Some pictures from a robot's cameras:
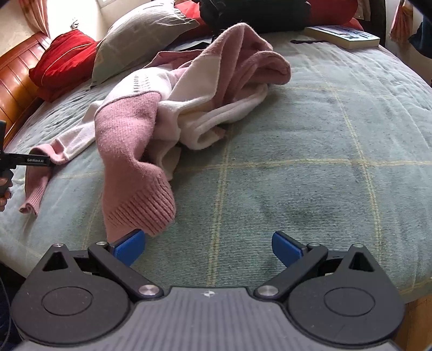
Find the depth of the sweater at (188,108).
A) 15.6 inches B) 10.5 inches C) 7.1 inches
C
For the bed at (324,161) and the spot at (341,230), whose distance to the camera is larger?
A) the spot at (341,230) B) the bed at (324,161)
B
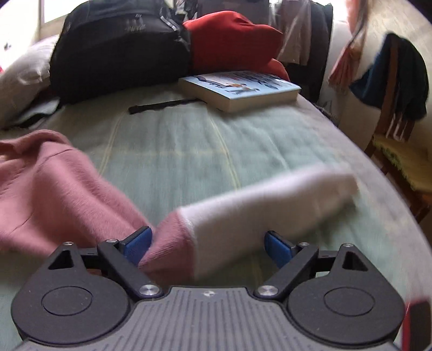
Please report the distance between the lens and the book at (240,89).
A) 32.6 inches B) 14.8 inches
B
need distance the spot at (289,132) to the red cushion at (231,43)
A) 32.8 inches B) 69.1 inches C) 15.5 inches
C
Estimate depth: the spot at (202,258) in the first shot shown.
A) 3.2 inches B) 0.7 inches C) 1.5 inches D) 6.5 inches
D
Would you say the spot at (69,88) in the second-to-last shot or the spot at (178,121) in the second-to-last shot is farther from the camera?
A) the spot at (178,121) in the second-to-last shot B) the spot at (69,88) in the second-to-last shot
B
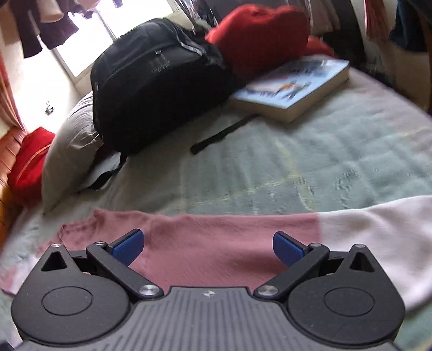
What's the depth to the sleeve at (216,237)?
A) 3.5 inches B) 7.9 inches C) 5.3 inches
B
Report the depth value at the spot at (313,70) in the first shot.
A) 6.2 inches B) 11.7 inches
B
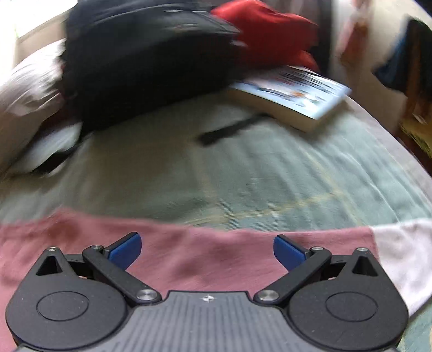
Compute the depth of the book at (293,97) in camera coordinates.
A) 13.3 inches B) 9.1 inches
A
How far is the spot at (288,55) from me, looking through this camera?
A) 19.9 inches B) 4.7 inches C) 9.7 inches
A
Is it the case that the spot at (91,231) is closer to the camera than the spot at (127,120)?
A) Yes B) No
A
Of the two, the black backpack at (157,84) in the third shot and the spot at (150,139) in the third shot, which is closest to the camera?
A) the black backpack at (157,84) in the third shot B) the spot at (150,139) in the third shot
A
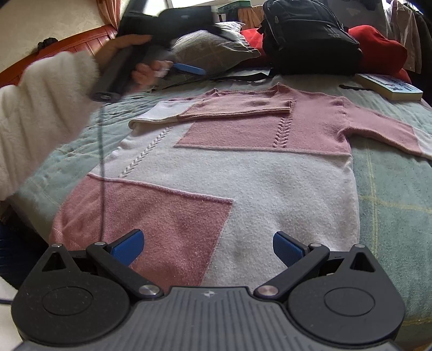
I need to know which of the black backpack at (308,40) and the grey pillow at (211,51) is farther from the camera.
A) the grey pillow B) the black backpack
A
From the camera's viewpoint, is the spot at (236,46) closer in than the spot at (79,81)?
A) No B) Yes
A
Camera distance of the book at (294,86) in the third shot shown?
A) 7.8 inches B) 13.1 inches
B
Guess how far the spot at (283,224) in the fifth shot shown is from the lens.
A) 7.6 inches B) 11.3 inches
A
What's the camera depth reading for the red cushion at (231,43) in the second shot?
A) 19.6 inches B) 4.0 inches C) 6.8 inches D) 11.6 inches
A
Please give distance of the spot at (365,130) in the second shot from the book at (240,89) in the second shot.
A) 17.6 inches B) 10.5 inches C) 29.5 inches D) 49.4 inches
D
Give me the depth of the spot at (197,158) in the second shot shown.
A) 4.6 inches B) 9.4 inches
B
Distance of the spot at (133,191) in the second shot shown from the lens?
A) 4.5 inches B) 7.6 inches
B
